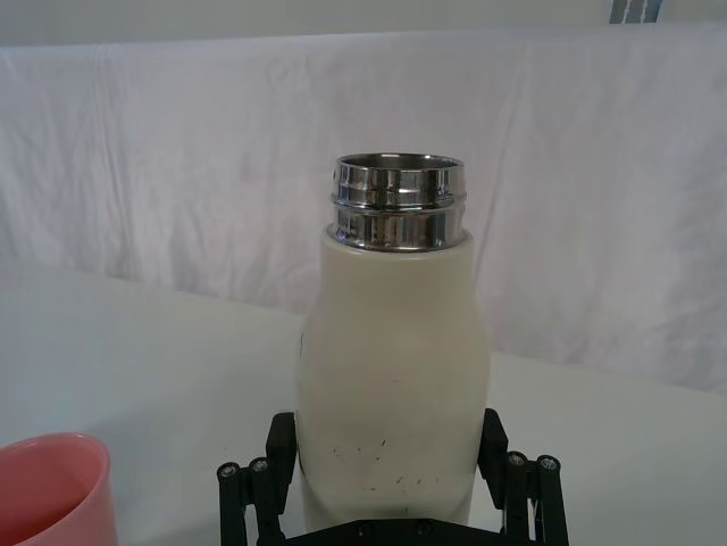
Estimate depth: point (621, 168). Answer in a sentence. The range from the camera to point (621, 168) is 41.8 cm.
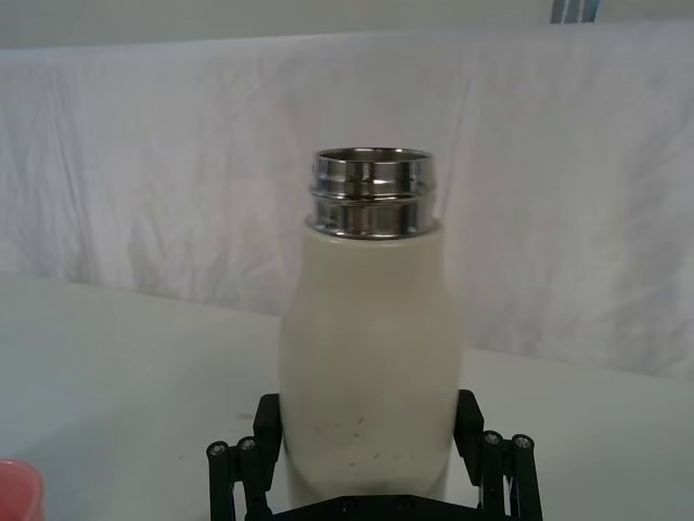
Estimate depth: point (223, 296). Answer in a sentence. The range from the camera to point (223, 296) is 60.8 cm.
